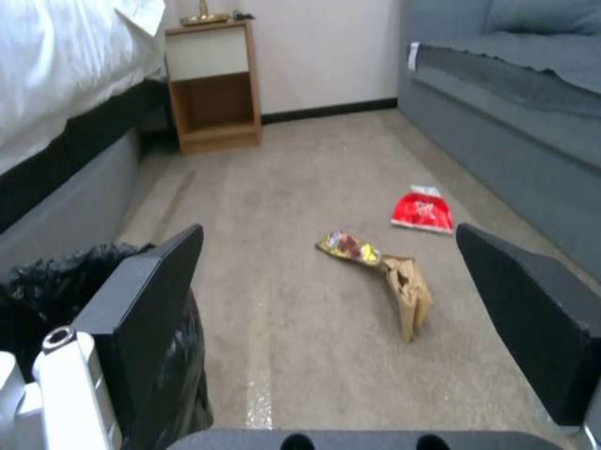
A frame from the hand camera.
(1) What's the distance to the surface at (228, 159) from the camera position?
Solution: 145.2 cm
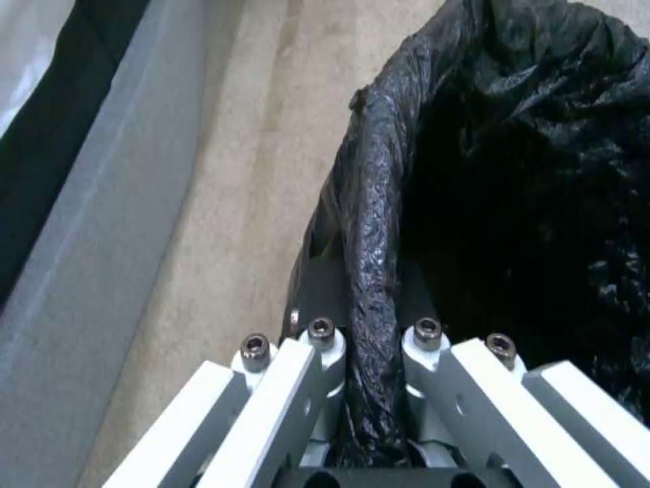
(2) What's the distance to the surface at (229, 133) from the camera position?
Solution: 68.6 cm
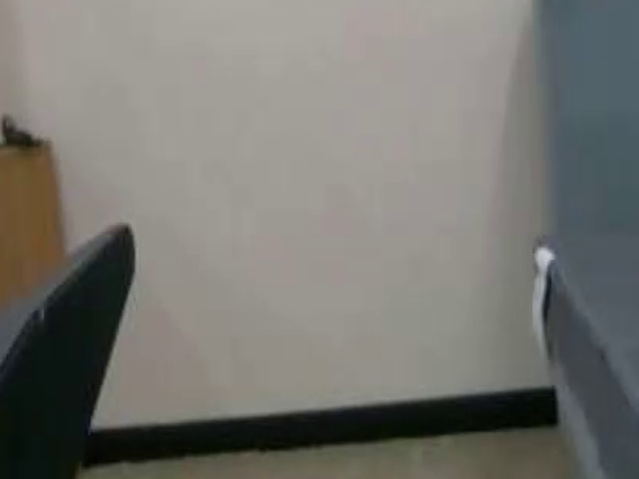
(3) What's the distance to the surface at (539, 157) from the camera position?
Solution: 123.6 cm
